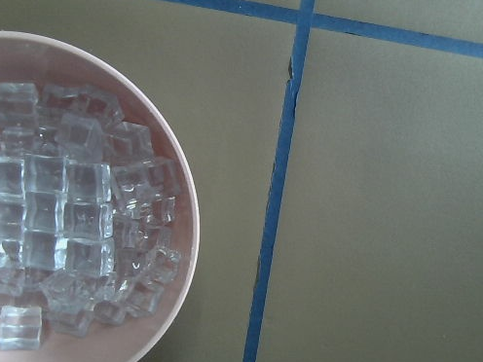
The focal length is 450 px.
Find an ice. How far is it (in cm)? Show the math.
Pixel: (18, 332)
Edges: (18, 307), (18, 348)
Size in pixels = 348 - 307 = 41 px
Real size ~ 2.6 cm
Distance = focal length * real size / size in pixels = 450 * 2.6 / 41 = 28.5 cm
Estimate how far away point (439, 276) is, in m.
0.355
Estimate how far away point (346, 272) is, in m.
0.351
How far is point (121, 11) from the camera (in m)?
0.321
